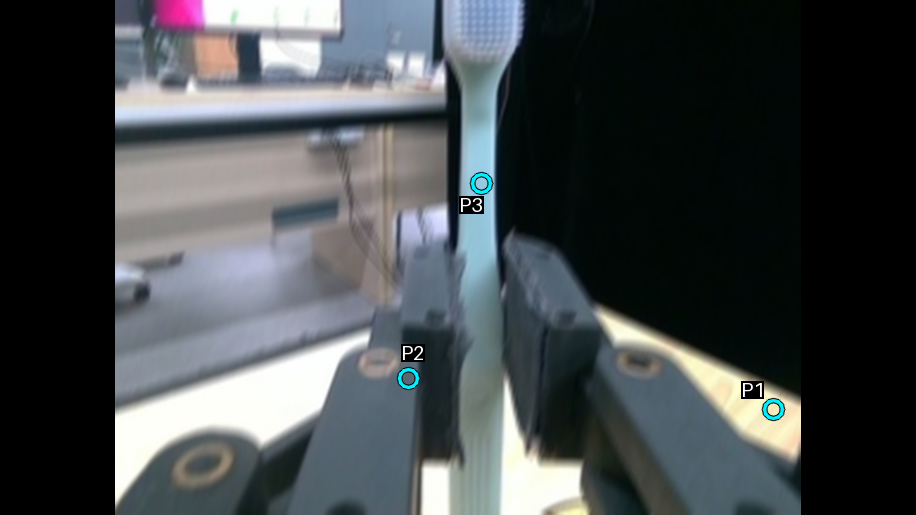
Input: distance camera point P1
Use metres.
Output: About 0.419 meters.
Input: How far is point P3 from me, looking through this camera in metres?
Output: About 0.099 meters.
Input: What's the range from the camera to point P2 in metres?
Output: About 0.068 meters.
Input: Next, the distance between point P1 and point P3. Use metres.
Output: About 0.423 meters.
